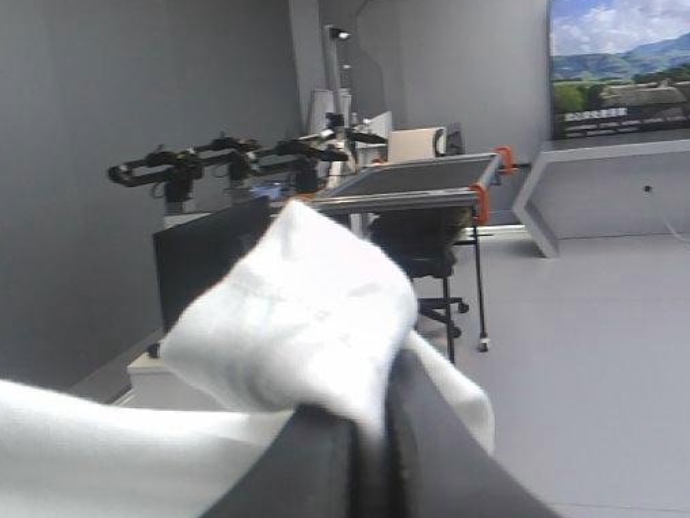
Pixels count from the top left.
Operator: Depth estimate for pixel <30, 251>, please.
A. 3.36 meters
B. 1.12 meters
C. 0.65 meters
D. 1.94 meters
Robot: A.
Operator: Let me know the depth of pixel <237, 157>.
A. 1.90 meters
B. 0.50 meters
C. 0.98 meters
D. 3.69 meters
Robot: D.
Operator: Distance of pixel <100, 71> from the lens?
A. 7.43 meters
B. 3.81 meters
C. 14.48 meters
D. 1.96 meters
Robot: B.
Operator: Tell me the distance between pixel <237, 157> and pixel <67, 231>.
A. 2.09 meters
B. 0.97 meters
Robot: B.
